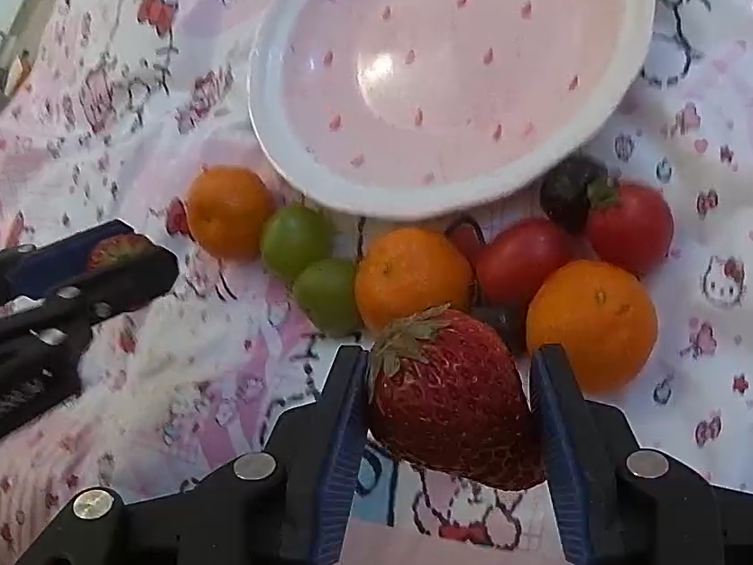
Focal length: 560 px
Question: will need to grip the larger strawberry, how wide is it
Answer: ~3.0 cm

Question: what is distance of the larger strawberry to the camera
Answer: ~9.8 cm

